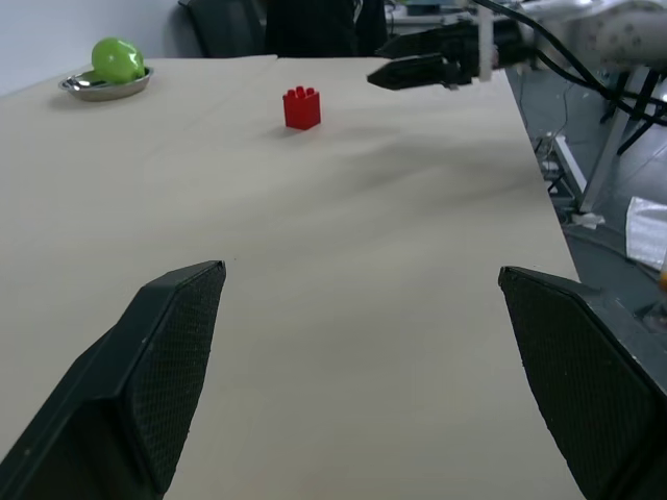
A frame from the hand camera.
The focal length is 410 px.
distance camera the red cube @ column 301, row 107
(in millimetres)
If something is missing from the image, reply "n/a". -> 466
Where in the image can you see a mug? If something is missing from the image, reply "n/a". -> n/a
